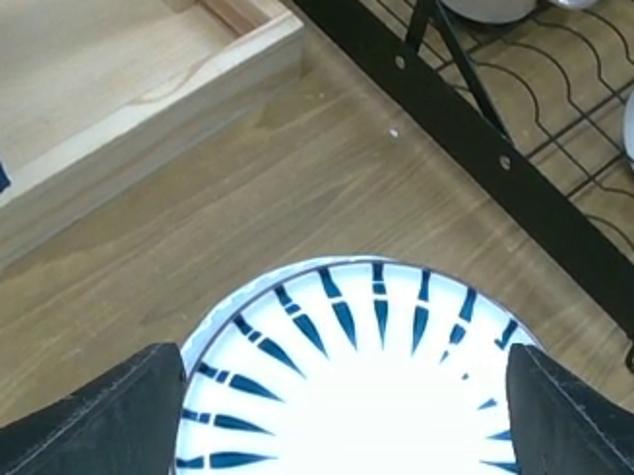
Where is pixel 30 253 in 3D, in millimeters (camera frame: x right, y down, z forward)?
(-167, 9, 456)

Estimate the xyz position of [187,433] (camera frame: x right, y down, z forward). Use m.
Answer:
(-0.061, 0.093, 0.363)

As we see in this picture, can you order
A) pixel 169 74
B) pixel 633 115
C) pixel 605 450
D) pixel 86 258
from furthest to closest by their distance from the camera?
pixel 169 74
pixel 633 115
pixel 86 258
pixel 605 450

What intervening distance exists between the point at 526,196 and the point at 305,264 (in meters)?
0.141

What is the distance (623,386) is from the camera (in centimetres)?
44.4

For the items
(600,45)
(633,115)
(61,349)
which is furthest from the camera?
(600,45)

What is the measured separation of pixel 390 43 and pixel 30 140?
0.763 feet

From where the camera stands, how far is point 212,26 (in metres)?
0.549

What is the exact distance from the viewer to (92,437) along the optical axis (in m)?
0.103

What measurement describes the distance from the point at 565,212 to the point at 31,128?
0.331 meters

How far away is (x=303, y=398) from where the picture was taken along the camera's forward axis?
0.385 meters

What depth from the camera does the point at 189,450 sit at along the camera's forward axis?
0.359 meters

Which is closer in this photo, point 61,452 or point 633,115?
point 61,452

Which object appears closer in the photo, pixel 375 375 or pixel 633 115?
pixel 375 375

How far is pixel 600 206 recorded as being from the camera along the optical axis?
495mm

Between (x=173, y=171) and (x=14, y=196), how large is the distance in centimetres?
10.6

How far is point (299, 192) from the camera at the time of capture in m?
0.493

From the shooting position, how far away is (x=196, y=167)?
49.6cm

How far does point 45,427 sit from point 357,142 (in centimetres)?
43.0

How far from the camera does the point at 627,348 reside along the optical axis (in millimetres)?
458

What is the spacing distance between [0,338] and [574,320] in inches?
13.28

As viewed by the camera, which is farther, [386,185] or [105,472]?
[386,185]

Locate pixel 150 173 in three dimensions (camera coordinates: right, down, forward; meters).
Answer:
(-0.104, -0.040, 0.490)
